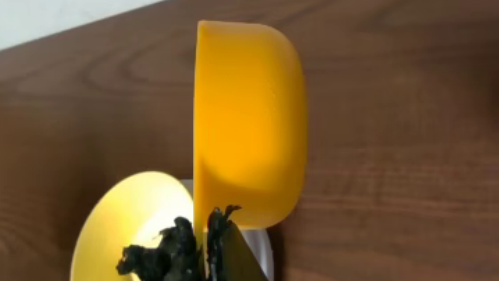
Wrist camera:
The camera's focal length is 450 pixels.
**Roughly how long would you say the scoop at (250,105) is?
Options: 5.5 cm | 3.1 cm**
5.5 cm

